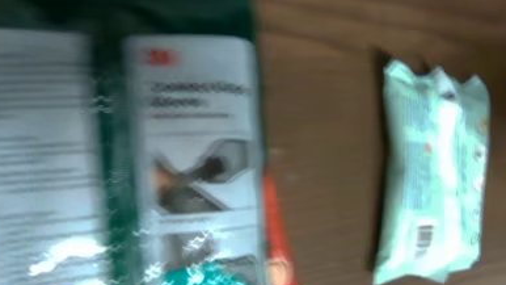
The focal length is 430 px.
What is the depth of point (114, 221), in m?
0.197
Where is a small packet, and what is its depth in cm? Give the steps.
Location: (435, 108)
Edge pixels: (427, 277), (438, 69)
Apparent size = sqrt((438 - 427)^2 + (277 - 69)^2) = 208 px
Real size: about 13.4 cm
Depth = focal length * real size / apparent size = 430 * 13.4 / 208 = 27.7 cm
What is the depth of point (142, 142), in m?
0.197
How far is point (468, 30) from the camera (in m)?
0.298
